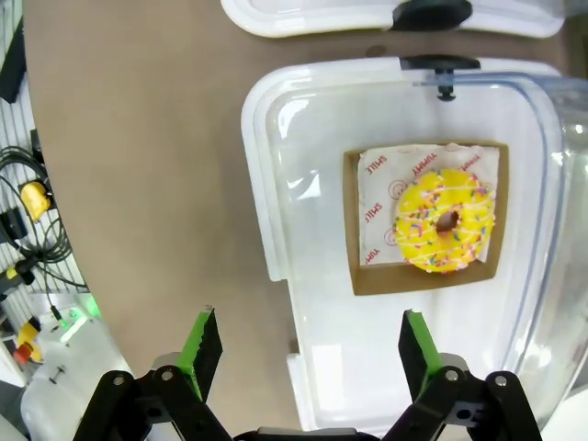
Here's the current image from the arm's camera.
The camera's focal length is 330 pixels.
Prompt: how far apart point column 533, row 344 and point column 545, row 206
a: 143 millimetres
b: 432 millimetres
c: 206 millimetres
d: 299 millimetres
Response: c: 206 millimetres

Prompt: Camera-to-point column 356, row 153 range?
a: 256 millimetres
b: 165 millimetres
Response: a: 256 millimetres

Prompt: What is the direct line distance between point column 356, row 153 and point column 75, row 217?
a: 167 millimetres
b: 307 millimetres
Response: b: 307 millimetres

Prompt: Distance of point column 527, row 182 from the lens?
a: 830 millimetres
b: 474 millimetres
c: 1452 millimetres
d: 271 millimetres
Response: d: 271 millimetres

